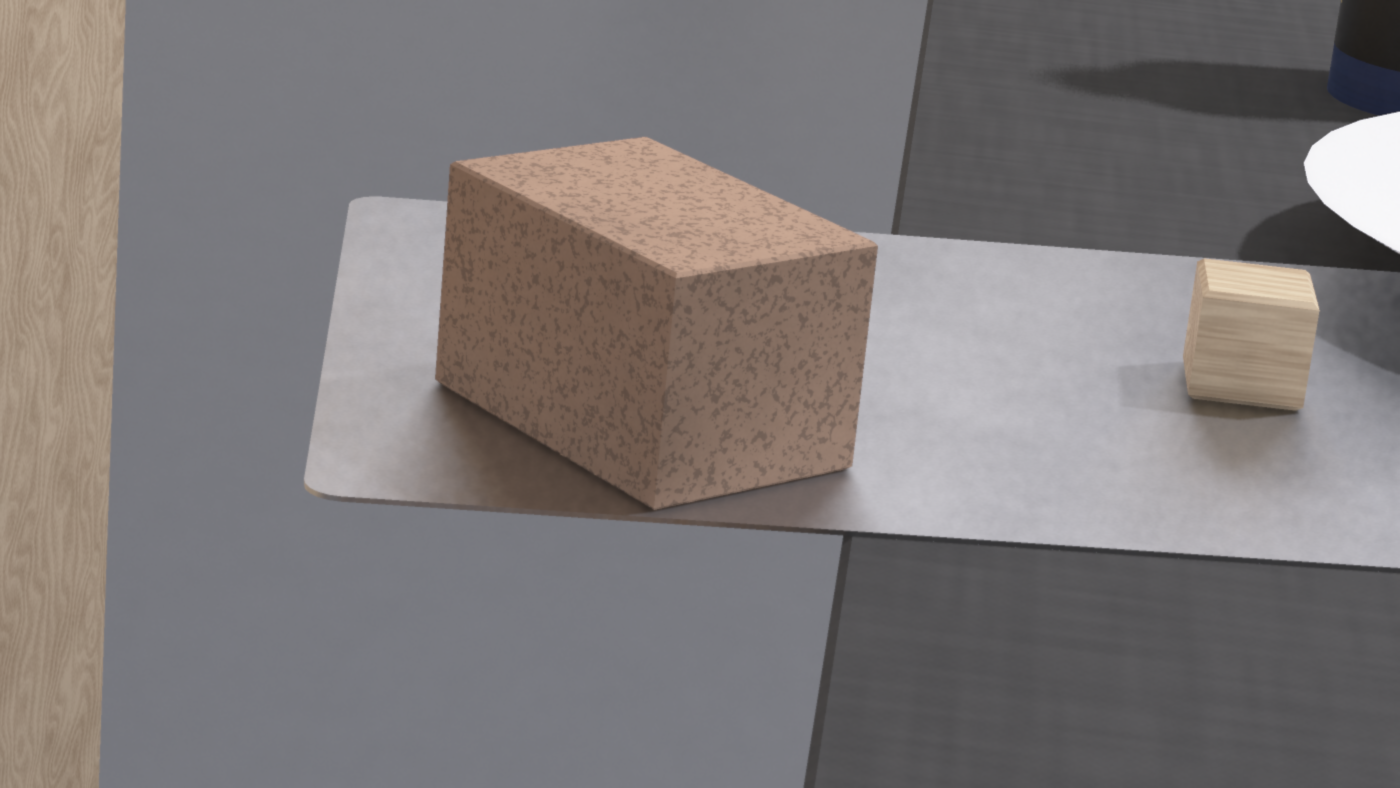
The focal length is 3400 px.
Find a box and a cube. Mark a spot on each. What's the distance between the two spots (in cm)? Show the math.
Box: pixel (654, 318), depth ≈ 68.5 cm
Cube: pixel (1250, 334), depth ≈ 78.1 cm
Gap in the image plane ≈ 13.6 cm
Depth gap = 78.1 − 68.5 = 9.6 cm
Total distance = √(gap in the image plane² + depth gap²) = √(13.6² + 9.6²) = 16.6 cm
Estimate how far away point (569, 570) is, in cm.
244.3
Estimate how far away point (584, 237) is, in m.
0.700
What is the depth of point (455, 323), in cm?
74.3
